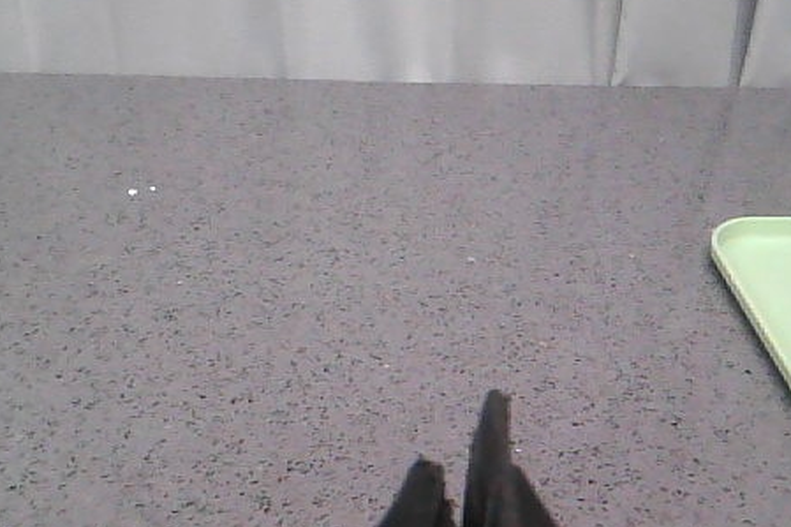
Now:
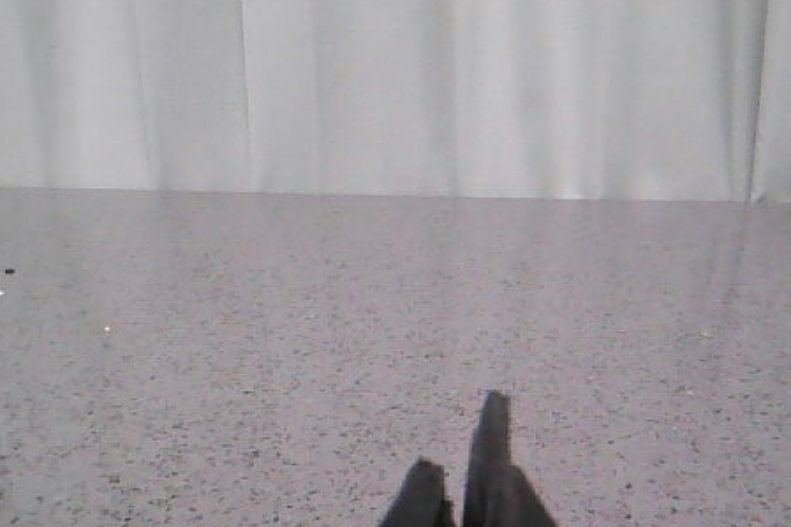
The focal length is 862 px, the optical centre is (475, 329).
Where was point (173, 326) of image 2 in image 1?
out of view
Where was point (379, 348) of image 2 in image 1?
[174, 385]
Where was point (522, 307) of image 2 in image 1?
[345, 298]
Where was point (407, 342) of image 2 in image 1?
[208, 372]
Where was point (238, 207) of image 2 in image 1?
[14, 103]
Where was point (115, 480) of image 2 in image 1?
out of view
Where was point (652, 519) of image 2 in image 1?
out of view
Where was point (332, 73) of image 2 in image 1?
out of view
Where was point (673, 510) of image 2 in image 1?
out of view
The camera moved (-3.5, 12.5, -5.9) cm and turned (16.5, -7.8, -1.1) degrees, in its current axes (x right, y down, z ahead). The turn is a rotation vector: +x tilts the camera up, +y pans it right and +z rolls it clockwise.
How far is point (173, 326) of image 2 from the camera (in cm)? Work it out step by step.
In image 1: out of view, so can't triangulate
Depth by eye ~ 46.6 cm
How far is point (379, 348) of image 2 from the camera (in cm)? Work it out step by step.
In image 1: (174, 385)
Lens distortion: small
Corrected for the turn = (174, 385) rotated by (-16.5, 7.8, 1.1) degrees = (284, 634)
Shift in y = 634 - 348 = 286 px
Pixels from centre = 634 - 329 = 305 px
Depth = (focal length * move down - pixels from centre * move ahead) / shift = (862 * 12.5 - 305 * (-5.9)) / 286 = (10775 - (-1799.5)) / 286 = 12574.5 / 286 = 44.0 cm
